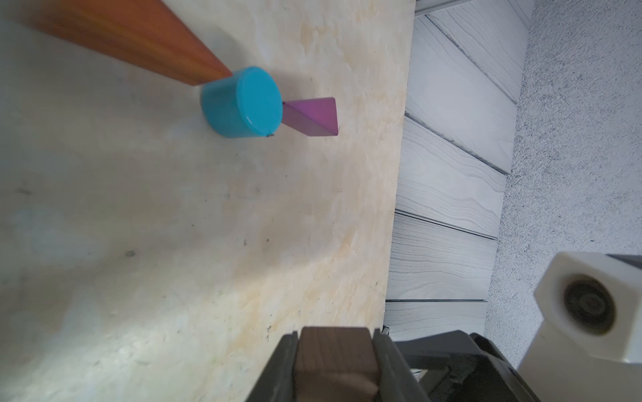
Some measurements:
tool-frame up/down offset to the blue cylinder - Up: 3.3 in.
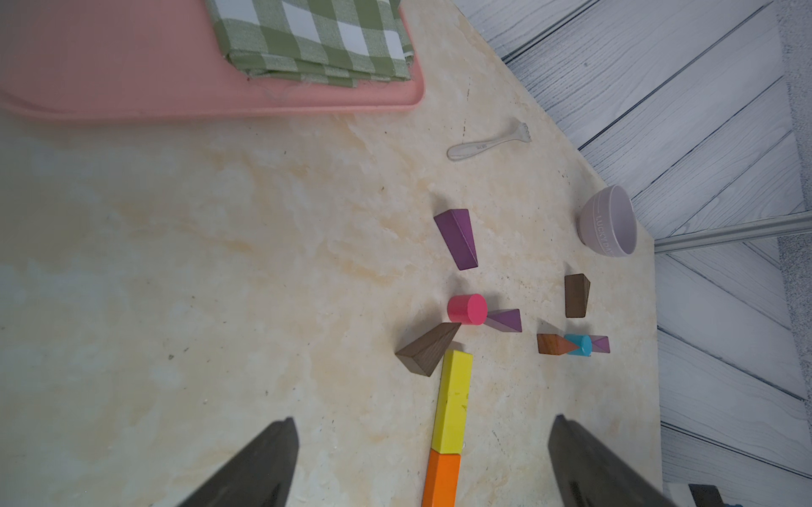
tool-frame up/down offset to the fork - Up: 2.0 in.
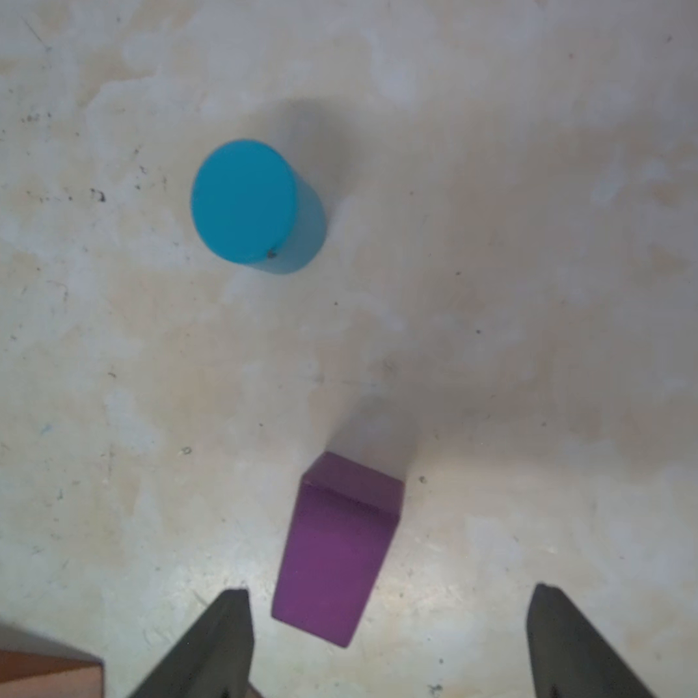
tool-frame up/down offset to the blue cylinder - Up: 2.7 in.
